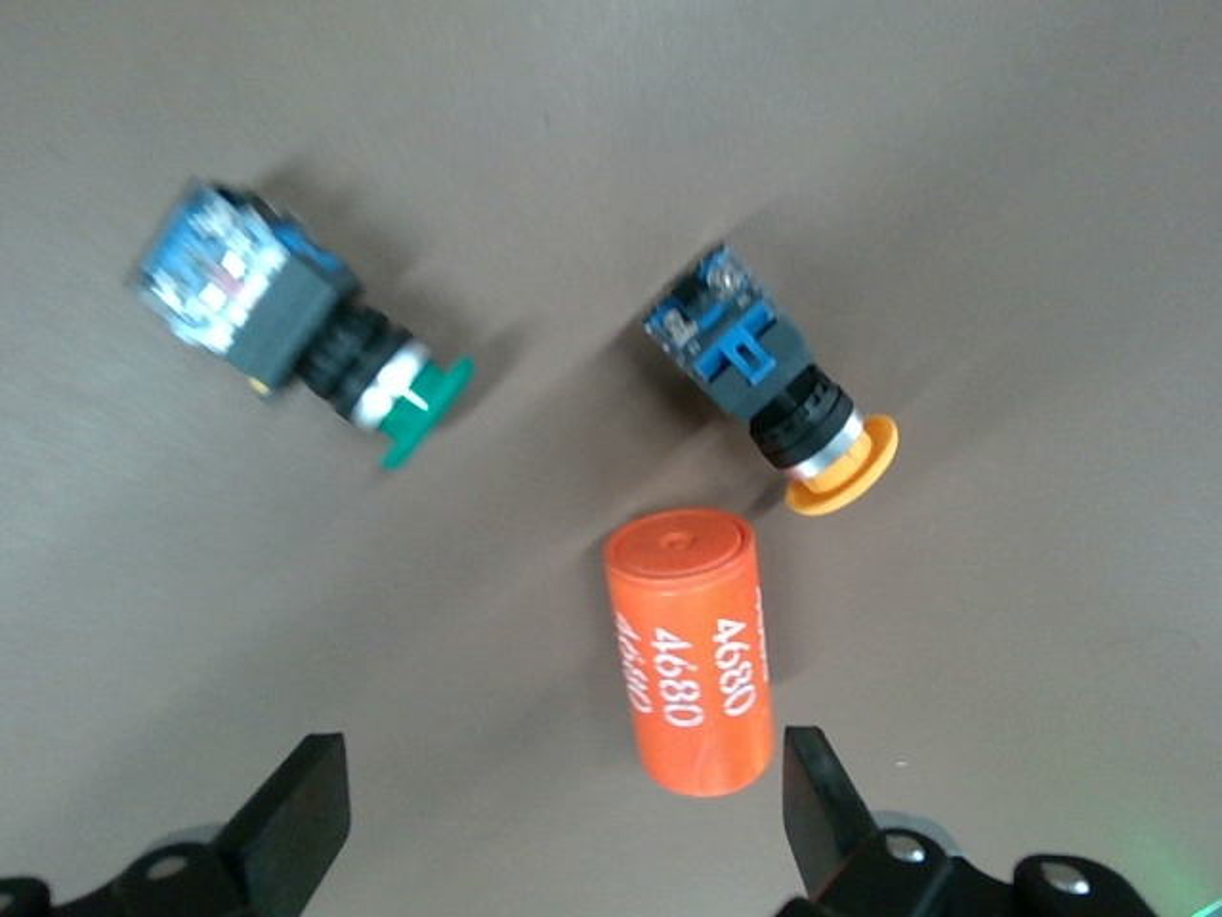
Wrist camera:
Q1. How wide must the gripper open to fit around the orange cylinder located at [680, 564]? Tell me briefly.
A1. In reality, the orange cylinder located at [680, 564] is 4.3cm wide.

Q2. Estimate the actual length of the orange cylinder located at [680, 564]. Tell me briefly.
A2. The physical length of the orange cylinder located at [680, 564] comes to roughly 8.8cm.

